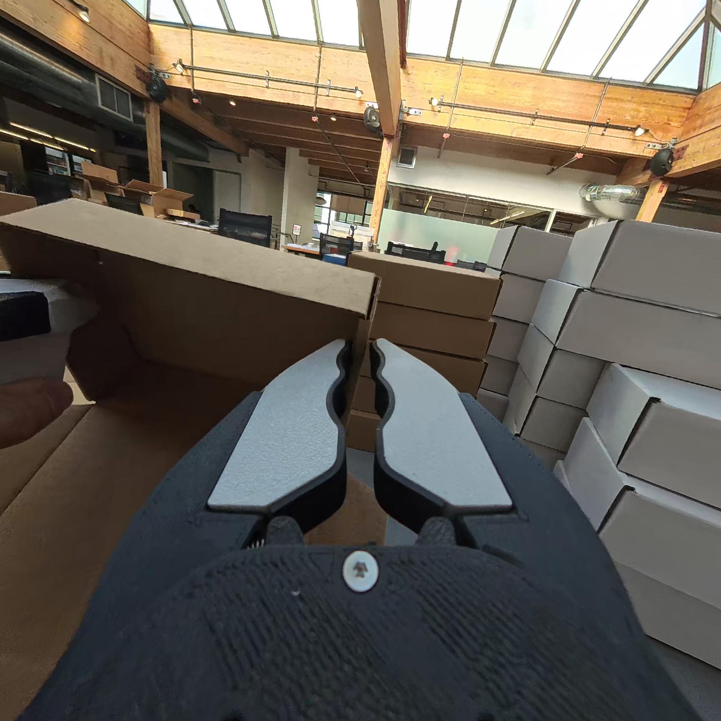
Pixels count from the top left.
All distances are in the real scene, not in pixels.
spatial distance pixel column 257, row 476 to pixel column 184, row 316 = 0.14 m
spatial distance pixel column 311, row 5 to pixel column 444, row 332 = 7.35 m
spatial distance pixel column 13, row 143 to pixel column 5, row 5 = 1.88 m
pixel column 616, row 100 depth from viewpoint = 4.87 m
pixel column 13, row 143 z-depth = 4.71 m
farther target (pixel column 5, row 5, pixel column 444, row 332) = pixel column 5, row 5
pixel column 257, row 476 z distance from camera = 0.07 m
